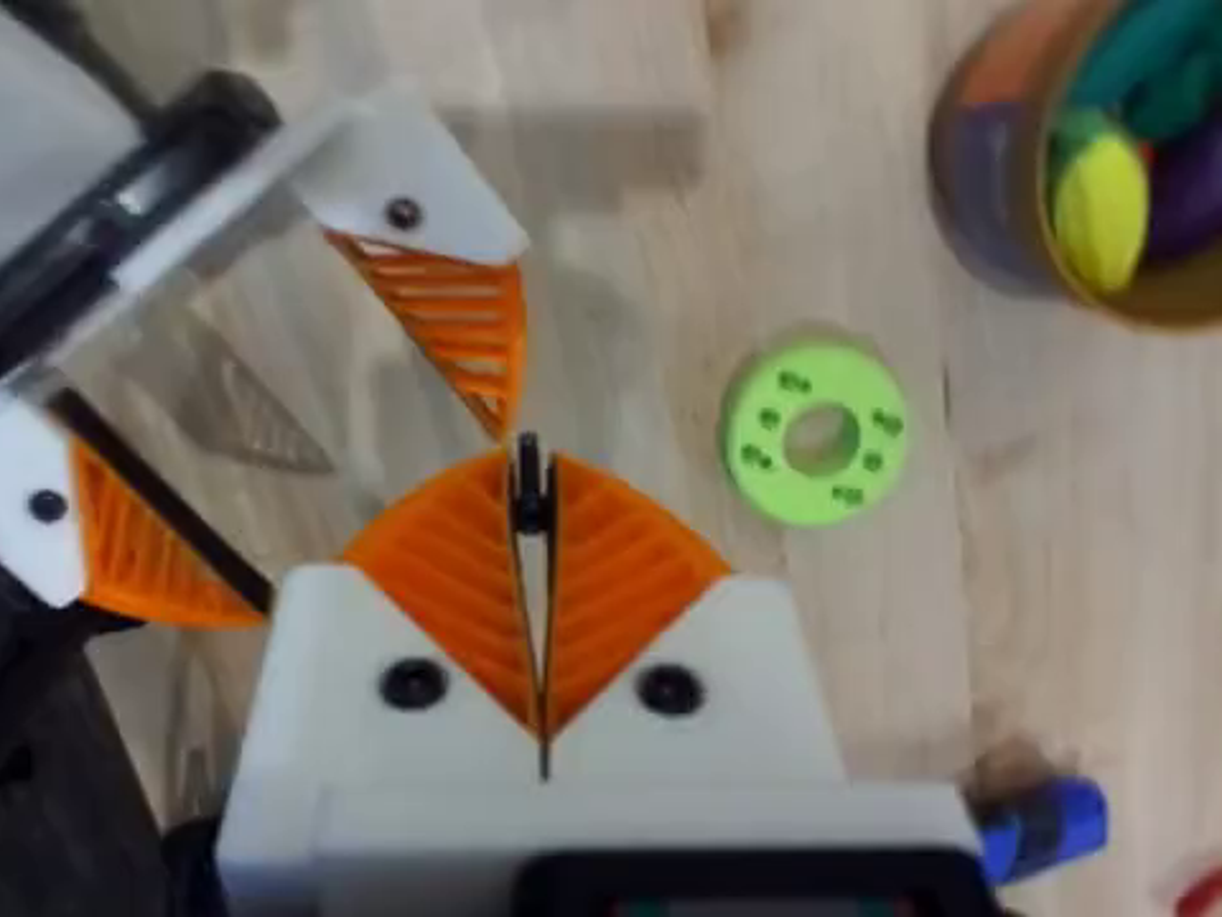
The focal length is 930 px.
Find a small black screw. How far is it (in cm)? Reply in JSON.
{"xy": [413, 686], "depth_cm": 14.0}
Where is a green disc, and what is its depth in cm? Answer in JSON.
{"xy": [808, 482], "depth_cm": 44.5}
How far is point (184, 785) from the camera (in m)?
0.50
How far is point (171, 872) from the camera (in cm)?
50.3
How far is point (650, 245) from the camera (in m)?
0.42
